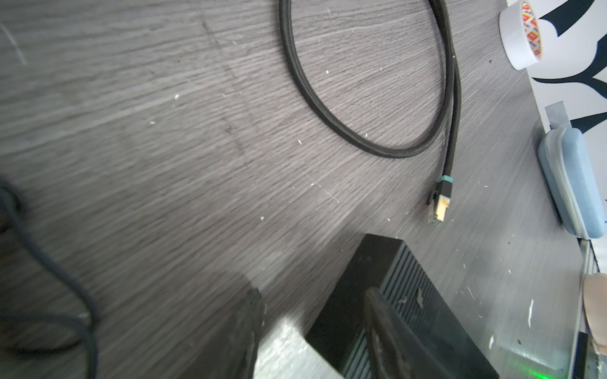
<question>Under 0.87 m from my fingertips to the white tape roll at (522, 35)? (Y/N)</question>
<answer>Y</answer>
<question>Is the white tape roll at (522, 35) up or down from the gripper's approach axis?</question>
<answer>up</answer>
